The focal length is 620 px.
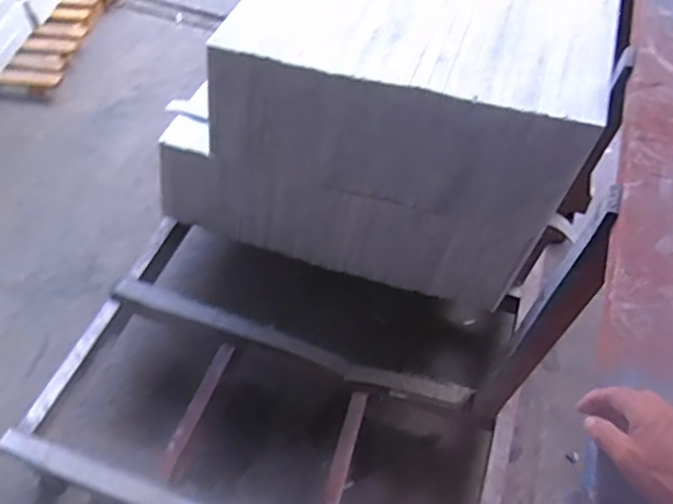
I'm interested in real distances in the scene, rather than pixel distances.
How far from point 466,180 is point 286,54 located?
1.377 ft

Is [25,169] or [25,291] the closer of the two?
[25,291]

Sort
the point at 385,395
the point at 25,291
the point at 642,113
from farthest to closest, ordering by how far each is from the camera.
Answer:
the point at 25,291 > the point at 385,395 > the point at 642,113

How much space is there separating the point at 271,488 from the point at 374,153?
0.755 metres

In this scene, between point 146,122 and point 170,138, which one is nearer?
point 170,138

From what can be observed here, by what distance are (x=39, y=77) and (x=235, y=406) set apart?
67.11 inches

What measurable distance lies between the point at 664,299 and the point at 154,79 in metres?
2.171

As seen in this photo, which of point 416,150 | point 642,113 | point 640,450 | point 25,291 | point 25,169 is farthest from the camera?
point 25,169

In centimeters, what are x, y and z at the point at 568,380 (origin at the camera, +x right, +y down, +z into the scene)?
(61.6, 34.1, 164.0)

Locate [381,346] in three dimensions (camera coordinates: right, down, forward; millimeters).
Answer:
(130, 268, 1774)

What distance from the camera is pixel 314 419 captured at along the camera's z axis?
1.425 m

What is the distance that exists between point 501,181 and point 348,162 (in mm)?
307

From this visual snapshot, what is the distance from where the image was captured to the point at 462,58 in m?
1.110

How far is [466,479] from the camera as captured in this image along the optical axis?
143.8cm

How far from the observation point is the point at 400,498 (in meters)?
1.389

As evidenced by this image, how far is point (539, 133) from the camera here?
3.447ft

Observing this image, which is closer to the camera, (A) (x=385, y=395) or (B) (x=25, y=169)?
(A) (x=385, y=395)

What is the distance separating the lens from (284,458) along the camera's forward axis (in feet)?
4.583

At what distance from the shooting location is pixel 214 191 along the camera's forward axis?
59.84 inches

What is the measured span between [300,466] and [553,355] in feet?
2.421

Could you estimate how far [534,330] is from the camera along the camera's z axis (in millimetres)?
1060

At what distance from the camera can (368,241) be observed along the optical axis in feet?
4.706

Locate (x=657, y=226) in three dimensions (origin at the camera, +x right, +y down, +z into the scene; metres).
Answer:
(0.407, -0.033, 0.769)
